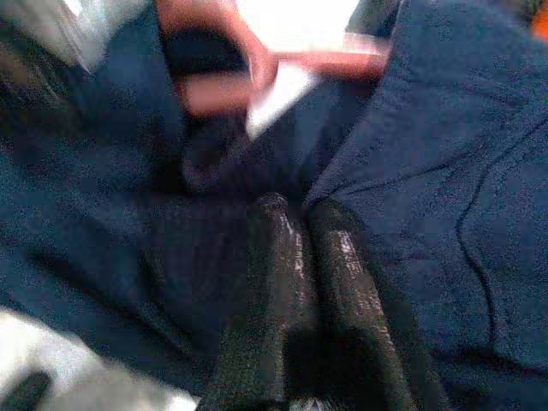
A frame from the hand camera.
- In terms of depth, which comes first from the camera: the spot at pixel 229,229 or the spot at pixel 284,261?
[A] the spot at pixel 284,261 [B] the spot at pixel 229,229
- A
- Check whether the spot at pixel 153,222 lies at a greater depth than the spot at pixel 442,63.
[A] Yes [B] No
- A
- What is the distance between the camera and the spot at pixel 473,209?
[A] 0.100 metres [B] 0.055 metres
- A
